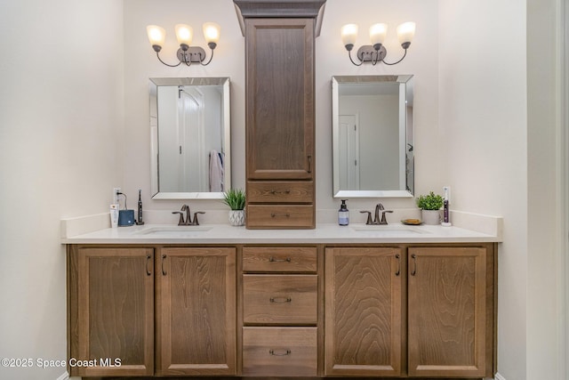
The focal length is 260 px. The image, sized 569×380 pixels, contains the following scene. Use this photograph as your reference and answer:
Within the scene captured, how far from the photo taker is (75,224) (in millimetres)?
1482

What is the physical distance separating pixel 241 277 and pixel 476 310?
4.16 feet

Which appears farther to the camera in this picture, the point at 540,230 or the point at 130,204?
the point at 130,204

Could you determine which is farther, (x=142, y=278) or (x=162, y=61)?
(x=162, y=61)

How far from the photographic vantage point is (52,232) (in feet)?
4.55

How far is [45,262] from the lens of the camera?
134 centimetres

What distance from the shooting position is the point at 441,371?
1.41 metres

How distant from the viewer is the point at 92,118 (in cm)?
169

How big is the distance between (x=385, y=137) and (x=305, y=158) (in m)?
0.72

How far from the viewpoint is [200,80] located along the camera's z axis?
200cm

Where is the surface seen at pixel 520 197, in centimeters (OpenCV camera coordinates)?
(114, 3, 127)

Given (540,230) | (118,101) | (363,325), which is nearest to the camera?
(540,230)

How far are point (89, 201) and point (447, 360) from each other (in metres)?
2.28

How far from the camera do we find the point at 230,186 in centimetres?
201

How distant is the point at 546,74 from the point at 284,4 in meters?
1.41

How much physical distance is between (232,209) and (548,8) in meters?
1.95

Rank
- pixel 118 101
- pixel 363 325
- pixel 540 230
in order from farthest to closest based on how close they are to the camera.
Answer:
pixel 118 101 > pixel 363 325 > pixel 540 230

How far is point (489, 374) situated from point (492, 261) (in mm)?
599

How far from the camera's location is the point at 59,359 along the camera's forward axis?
141 cm

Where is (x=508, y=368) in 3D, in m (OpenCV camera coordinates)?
(1.14, 0.91, 1.34)

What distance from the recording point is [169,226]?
1.97 m

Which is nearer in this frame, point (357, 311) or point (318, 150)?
point (357, 311)

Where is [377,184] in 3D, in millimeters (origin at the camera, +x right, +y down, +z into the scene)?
(705, -40, 1998)
